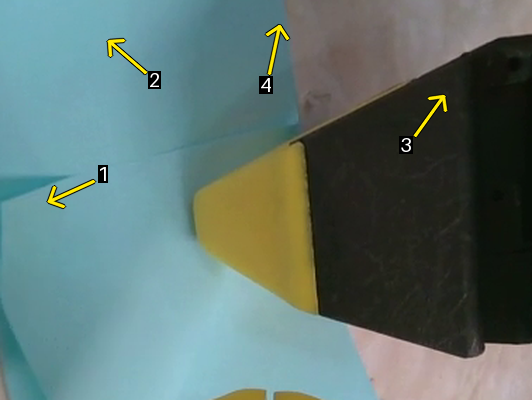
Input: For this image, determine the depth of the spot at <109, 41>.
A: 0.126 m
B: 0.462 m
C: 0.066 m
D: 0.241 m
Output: A
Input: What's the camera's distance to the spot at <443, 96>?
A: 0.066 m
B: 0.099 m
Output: B
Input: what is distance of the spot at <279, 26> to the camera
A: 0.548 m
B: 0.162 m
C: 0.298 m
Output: B
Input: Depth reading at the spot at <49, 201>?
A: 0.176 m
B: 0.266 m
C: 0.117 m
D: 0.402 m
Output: C
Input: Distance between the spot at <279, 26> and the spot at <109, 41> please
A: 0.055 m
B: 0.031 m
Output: A
